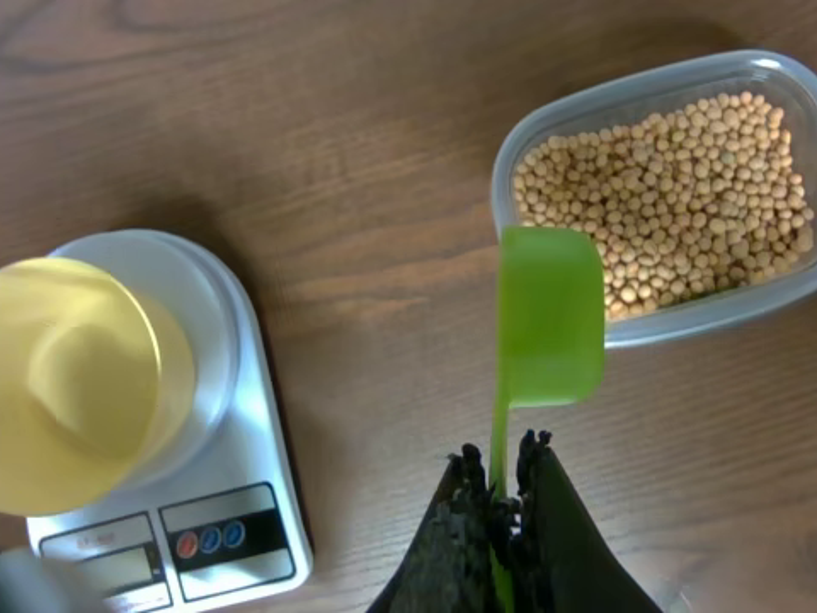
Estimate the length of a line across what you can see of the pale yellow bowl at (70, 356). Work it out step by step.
True size ≈ 11.3 cm
Edge pixels: (71, 259), (71, 508)
Apparent size = 508 − 259 = 249 px
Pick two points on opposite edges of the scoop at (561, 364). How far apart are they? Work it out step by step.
True size ≈ 2.1 cm
Edge pixels: (500, 361), (601, 366)
Apparent size = √((601 − 500)² + (366 − 361)²) = 101 px
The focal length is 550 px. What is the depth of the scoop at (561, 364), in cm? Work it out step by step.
Distance = focal length × true size ÷ apparent size = 550 × 2.1 ÷ 101 = 11.4 cm
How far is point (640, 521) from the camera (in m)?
0.302
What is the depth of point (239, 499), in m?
0.300
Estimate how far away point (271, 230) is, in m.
0.338
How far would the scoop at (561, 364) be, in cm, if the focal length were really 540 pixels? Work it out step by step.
Distance = focal length × true size ÷ apparent size = 540 × 2.1 ÷ 101 = 11.2 cm
